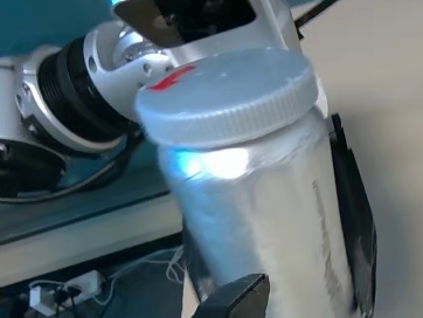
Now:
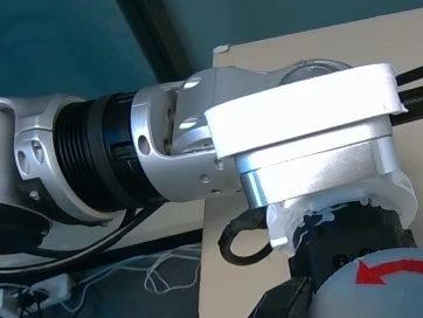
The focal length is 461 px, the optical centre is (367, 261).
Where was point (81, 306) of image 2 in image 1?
[110, 299]
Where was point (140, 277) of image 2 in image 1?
[163, 269]
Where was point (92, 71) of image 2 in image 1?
hidden
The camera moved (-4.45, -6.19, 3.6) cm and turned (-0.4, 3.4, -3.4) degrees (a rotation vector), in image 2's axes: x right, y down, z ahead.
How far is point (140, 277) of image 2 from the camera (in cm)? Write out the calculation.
Match in image 1: (163, 269)
Lens distortion: small
With the camera's turn undone = (163, 269) rotated by (0.4, -3.4, 3.4) degrees = (129, 253)
Parallax in y = 253 - 277 = -24 px
Pixels from centre = 253 - 261 = -8 px
Depth = (focal length * move down - pixels from centre * move ahead) / parallax = (461 * (-6.19) - (-8) * 3.6) / (-24) = (-2853.59 - (-28.8)) / (-24) = -2824.79 / (-24) = 117.7 cm
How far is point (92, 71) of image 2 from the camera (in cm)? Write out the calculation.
Match in image 1: hidden, so can't triangulate
Depth ~ 109.2 cm
